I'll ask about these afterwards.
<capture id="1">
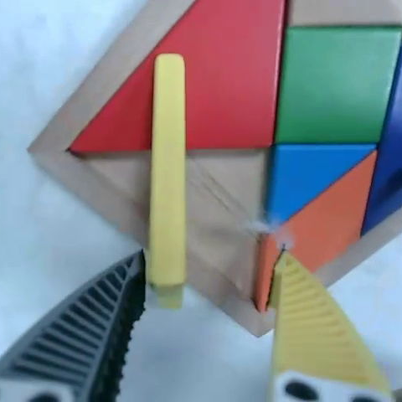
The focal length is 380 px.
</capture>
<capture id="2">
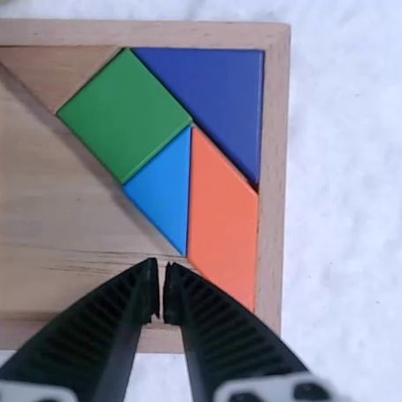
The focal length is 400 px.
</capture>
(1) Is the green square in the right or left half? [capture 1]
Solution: right
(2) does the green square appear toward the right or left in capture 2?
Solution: left
